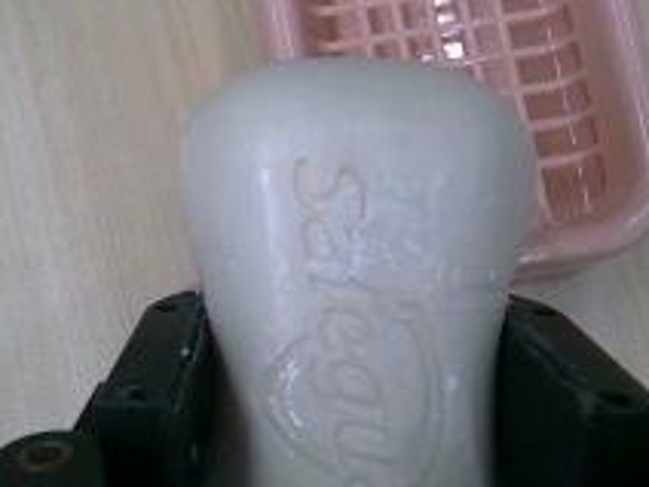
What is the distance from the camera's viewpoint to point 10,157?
18.0cm

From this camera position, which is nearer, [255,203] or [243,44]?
[255,203]

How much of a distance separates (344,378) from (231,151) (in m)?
0.028

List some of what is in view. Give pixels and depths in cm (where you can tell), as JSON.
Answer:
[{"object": "slotted dish", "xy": [466, 62]}, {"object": "soap", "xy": [353, 307], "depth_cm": 7.1}]

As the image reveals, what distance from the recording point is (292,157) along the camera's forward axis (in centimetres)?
7.3

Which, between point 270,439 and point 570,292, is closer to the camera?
point 270,439

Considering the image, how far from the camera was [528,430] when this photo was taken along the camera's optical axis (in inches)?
2.99

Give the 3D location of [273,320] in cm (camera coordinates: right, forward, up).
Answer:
(-0.6, 7.2, -0.8)

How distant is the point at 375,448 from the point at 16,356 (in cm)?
13.5

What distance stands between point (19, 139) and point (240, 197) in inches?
5.23

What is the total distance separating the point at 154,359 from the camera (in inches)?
2.87

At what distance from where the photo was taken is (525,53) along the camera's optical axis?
17.8 cm

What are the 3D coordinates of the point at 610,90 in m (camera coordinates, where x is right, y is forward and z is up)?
(0.068, 0.165, 0.036)

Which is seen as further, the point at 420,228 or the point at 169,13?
the point at 169,13

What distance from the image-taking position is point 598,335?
18.4 centimetres

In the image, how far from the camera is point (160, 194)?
0.595 ft

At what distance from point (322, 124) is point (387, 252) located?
0.016 m

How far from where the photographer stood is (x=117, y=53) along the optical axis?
187 millimetres
